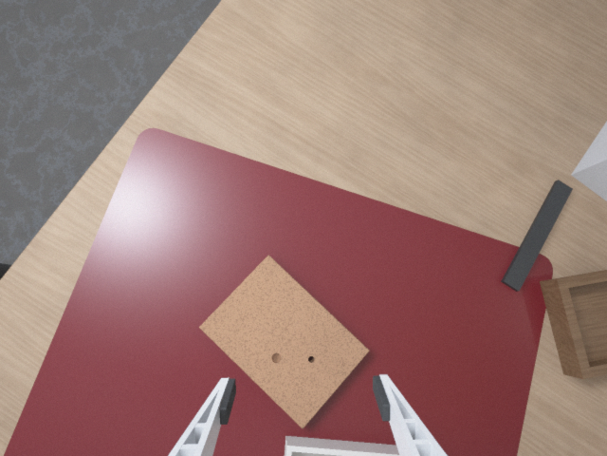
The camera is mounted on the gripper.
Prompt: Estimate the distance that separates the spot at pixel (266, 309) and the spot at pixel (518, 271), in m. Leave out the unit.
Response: 0.225

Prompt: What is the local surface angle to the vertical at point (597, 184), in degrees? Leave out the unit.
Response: 0

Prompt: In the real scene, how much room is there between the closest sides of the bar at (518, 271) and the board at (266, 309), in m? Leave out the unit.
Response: 0.136

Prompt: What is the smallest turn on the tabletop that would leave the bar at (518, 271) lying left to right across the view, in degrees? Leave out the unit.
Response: 57

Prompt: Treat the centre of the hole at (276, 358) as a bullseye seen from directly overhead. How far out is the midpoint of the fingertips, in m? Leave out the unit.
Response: 0.017

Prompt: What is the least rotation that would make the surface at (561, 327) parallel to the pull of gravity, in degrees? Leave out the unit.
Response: 0

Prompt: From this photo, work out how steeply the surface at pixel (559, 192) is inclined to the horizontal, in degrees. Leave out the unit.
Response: 1

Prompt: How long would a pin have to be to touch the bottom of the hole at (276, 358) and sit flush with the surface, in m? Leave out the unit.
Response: 0.005

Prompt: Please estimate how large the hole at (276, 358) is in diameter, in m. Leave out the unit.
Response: 0.008

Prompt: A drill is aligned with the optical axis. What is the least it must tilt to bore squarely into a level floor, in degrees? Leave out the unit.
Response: 11

